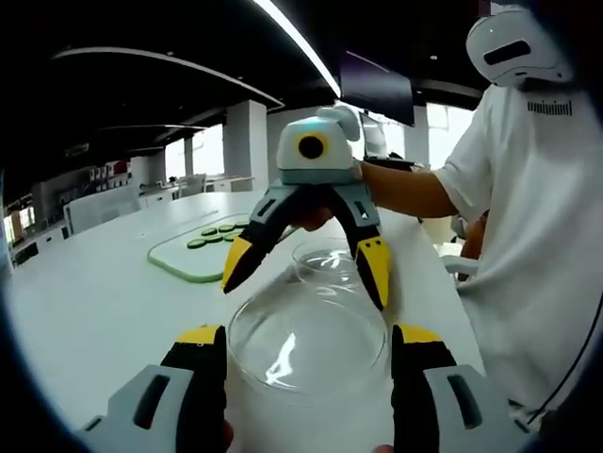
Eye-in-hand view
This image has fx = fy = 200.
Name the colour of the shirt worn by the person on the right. The shirt is white.
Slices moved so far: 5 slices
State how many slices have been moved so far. So far, 5 slices have been moved.
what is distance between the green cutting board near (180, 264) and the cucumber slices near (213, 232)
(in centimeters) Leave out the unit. 13
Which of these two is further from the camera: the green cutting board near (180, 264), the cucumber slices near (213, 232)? cucumber slices
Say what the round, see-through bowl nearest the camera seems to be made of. It seems to be made of clear glass or clear plastic.
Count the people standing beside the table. There is one person standing beside the table.
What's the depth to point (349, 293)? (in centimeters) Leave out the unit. 18
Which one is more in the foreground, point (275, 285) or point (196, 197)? point (275, 285)
